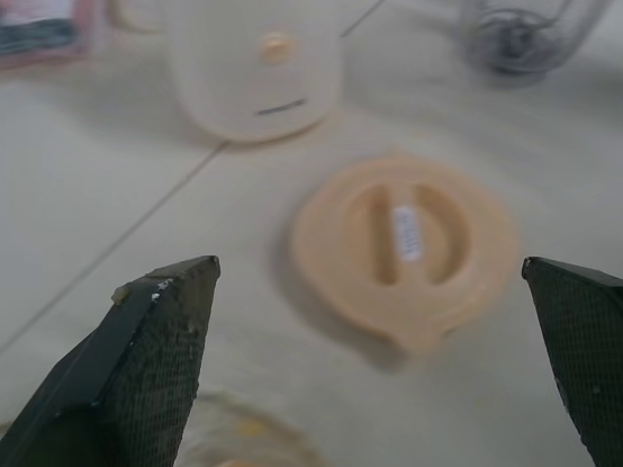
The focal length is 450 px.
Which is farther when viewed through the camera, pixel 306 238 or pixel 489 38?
pixel 489 38

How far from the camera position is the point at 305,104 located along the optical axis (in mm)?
344

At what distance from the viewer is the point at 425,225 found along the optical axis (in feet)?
0.95

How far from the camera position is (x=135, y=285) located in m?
0.08

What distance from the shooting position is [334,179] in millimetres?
307

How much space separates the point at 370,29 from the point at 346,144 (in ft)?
0.51

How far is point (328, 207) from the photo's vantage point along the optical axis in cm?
29.9

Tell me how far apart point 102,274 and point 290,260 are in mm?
122

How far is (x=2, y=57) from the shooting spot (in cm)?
41.1

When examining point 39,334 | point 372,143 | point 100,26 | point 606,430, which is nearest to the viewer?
point 606,430

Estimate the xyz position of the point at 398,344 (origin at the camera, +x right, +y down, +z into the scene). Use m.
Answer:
(0.049, 0.063, 0.248)

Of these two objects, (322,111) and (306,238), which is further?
(322,111)

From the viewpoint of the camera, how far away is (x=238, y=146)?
1.126 ft

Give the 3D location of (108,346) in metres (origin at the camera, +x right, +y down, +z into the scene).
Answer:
(-0.028, 0.016, 0.063)

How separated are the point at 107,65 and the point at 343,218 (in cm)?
27.5

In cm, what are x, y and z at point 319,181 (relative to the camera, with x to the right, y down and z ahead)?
(0.6, -3.7, 31.8)

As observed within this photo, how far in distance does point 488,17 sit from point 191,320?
1.210 ft

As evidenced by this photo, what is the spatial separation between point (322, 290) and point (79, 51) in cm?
33.8

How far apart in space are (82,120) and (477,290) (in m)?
0.33

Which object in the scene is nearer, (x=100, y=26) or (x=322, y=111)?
(x=322, y=111)

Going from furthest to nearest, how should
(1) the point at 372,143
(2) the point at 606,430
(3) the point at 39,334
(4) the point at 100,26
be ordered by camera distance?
1. (4) the point at 100,26
2. (1) the point at 372,143
3. (3) the point at 39,334
4. (2) the point at 606,430

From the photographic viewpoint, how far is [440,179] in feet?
1.00

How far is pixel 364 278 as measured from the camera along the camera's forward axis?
26.1cm
